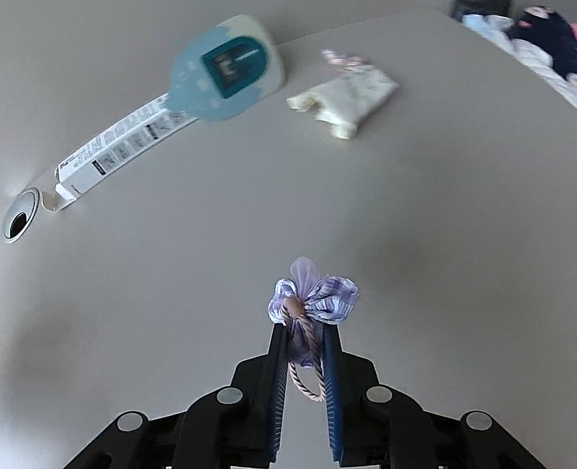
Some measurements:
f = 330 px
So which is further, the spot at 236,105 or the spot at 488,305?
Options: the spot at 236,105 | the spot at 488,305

the spot at 236,105

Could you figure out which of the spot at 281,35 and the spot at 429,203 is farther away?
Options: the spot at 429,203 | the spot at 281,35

the spot at 281,35

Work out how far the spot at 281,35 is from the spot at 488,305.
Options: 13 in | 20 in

13 in

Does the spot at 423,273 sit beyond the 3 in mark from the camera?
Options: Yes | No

Yes

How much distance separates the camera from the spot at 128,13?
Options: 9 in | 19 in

9 in

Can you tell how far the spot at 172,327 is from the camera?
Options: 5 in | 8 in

8 in

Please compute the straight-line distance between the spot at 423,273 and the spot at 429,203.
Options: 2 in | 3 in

2 in

